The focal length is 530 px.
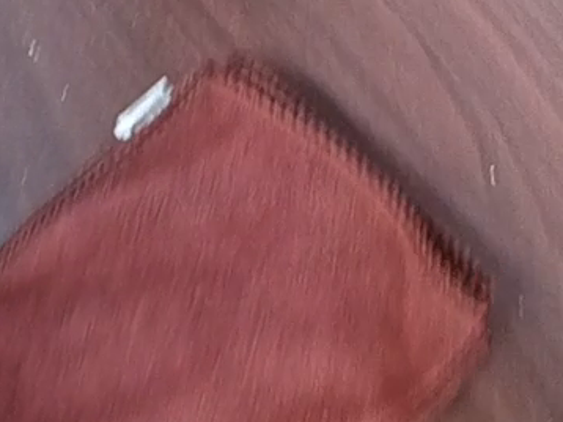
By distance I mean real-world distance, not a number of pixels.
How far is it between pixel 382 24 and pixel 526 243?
0.103m

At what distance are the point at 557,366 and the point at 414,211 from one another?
0.260 ft

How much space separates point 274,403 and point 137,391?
50 mm

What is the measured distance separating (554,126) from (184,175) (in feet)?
0.487

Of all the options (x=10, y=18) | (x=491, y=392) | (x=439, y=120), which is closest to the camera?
(x=491, y=392)

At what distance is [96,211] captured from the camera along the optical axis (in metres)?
0.200

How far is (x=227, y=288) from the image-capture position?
0.189m

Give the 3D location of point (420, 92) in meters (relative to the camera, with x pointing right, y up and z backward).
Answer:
(0.055, 0.046, -0.202)

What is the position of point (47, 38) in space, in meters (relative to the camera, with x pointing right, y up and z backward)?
(-0.106, 0.082, -0.224)

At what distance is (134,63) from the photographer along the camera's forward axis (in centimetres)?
21.5

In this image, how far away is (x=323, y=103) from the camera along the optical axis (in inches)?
8.04

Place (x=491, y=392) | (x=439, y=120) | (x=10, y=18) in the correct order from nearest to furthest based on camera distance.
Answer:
(x=491, y=392)
(x=439, y=120)
(x=10, y=18)

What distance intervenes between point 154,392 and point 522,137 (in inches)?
6.68

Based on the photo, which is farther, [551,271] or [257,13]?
[257,13]

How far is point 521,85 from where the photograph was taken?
20.0 centimetres

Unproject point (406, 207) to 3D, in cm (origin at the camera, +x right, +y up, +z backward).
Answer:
(4.6, 0.2, -19.2)

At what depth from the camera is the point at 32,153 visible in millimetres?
209

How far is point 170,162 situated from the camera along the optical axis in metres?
0.202

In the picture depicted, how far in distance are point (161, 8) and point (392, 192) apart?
0.127 m

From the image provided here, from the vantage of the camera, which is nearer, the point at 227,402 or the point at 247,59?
the point at 227,402

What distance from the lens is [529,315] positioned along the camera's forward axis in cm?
17.9

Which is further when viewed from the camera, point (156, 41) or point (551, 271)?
point (156, 41)

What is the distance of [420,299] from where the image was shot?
17.4cm
